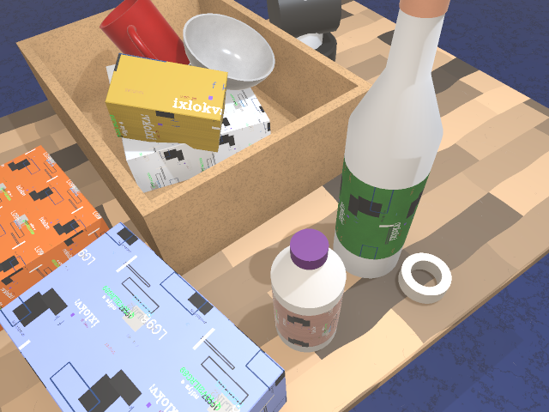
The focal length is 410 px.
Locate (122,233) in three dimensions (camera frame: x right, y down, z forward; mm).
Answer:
(-147, 26, 401)

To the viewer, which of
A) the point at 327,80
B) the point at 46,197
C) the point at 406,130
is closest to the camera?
the point at 406,130

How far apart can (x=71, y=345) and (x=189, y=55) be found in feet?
1.186

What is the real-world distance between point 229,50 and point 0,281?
415 mm

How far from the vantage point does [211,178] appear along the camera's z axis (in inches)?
15.86

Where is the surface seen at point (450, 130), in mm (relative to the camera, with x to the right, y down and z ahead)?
(259, -111, 608)

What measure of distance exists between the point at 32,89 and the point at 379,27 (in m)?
2.119

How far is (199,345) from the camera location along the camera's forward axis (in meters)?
0.328

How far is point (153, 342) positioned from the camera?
0.331m

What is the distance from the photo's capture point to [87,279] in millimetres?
370

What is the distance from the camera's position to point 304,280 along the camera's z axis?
327mm

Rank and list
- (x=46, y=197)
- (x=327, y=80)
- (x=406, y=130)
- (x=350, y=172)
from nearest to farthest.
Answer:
(x=406, y=130) → (x=350, y=172) → (x=46, y=197) → (x=327, y=80)

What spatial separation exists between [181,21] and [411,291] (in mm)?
571

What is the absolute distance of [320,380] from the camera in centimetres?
39.5

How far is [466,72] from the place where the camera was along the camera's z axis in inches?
27.38

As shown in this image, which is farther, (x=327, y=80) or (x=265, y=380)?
(x=327, y=80)

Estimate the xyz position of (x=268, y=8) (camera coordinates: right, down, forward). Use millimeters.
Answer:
(-9, -329, 688)

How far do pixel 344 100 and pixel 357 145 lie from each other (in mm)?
156

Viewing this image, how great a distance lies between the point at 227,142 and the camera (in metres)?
0.539

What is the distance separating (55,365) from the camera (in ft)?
1.060

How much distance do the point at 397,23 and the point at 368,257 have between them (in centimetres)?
23.3

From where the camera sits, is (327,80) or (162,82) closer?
(162,82)
